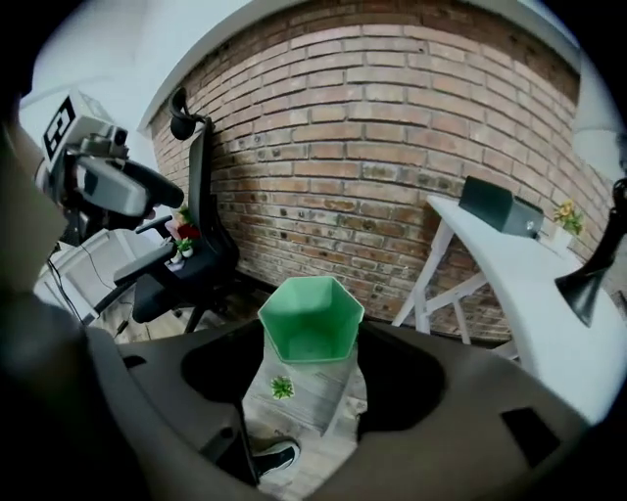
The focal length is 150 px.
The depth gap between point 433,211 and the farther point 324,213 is 16.9 centimeters.
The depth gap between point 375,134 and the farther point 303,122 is 5.7 centimeters.
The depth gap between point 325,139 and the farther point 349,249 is 17.8 centimeters.
